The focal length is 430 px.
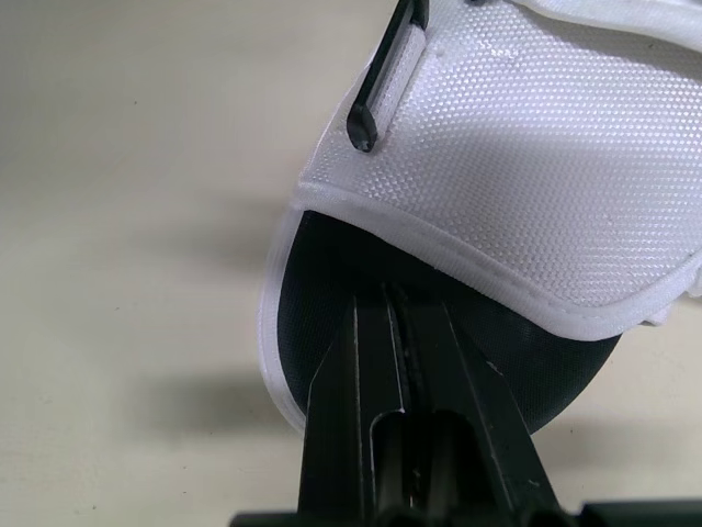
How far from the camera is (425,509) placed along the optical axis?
0.062m

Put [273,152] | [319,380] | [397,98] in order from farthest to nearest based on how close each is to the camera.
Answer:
[273,152]
[397,98]
[319,380]

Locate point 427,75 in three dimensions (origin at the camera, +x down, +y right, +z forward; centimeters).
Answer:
(-4.1, 1.6, 9.1)

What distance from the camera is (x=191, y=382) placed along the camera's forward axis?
0.101m

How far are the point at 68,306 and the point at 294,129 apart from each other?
0.229 ft

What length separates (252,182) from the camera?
4.35 inches

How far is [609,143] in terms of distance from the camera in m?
0.092

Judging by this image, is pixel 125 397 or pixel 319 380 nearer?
pixel 319 380

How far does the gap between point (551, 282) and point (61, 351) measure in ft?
0.356

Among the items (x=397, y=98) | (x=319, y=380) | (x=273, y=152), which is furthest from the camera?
(x=273, y=152)

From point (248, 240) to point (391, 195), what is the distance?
4.0cm

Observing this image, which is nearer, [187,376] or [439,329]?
[439,329]

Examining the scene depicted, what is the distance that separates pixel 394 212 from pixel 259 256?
3.8 cm

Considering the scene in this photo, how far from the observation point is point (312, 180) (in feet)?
0.329

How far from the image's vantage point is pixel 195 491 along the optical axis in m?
0.096

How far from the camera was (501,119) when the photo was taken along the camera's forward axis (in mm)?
91

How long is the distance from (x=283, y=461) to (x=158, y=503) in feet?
0.093

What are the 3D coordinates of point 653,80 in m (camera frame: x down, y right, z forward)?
(-0.041, 0.067, 0.094)

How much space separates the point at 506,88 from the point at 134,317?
99mm

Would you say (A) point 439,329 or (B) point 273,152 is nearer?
(A) point 439,329

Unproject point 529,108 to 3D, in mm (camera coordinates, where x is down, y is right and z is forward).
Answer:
(-34, 38, 91)

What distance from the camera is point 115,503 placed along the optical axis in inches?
3.64

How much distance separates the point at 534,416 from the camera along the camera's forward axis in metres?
0.099
